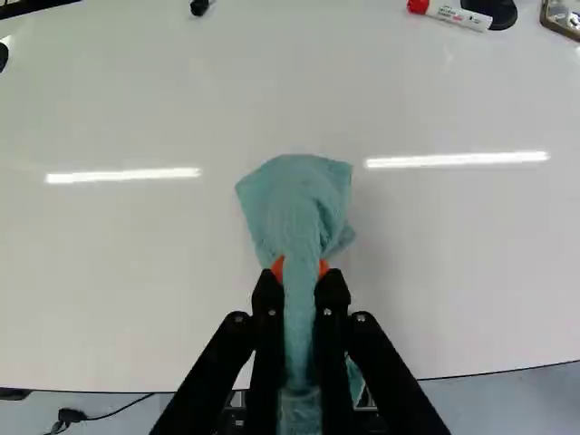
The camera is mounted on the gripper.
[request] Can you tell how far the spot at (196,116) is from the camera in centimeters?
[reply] 29.9 centimetres
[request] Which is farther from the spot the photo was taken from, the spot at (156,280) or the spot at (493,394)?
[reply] the spot at (493,394)
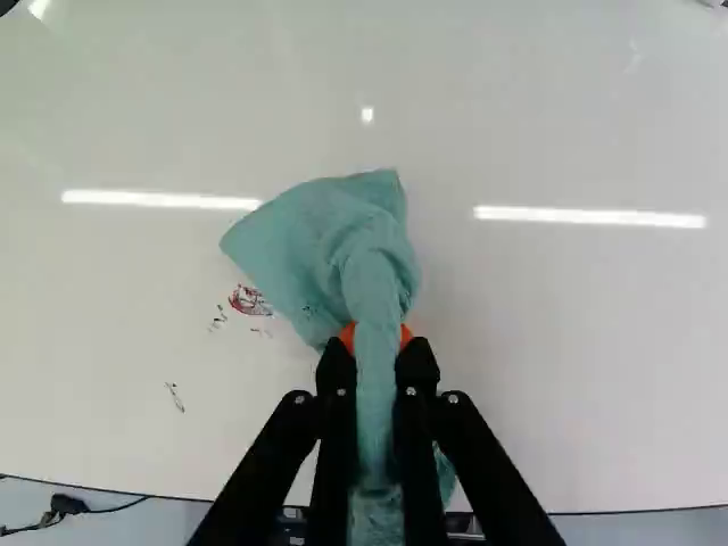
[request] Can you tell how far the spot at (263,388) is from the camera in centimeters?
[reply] 20.1 centimetres
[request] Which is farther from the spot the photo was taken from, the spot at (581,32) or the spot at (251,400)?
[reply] the spot at (581,32)
